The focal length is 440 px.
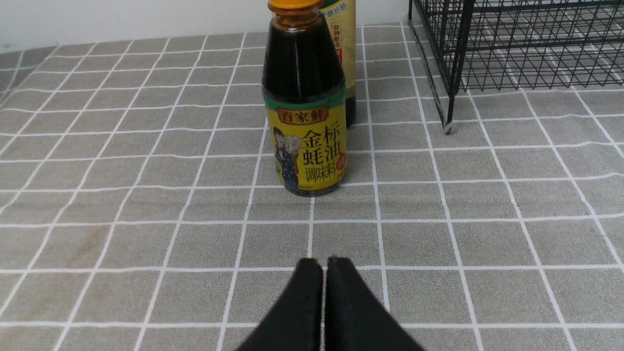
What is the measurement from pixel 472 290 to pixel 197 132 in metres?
0.26

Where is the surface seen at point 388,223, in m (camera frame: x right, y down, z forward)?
(0.051, 0.029, 0.300)

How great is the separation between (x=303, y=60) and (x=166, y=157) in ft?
0.56

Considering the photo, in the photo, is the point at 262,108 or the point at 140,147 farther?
the point at 262,108

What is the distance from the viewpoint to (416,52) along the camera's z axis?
1.571ft

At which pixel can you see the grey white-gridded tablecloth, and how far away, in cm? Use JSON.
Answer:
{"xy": [146, 243], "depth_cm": 29.8}

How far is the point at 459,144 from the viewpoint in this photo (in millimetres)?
359

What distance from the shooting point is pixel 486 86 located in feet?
1.38

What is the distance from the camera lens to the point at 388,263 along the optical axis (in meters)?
0.27

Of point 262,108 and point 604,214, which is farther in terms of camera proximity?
point 262,108

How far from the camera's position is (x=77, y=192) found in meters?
0.34

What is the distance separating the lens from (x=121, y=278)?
27.8cm

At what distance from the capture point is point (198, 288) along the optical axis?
269 millimetres

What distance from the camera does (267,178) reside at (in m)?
0.34

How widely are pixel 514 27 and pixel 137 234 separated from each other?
424 mm

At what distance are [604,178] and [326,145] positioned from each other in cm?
20.5

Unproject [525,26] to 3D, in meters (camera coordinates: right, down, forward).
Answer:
(0.241, -0.177, 0.504)

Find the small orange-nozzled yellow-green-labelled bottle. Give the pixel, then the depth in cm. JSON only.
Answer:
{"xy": [305, 122], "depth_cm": 27.7}

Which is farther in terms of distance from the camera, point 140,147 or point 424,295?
point 140,147
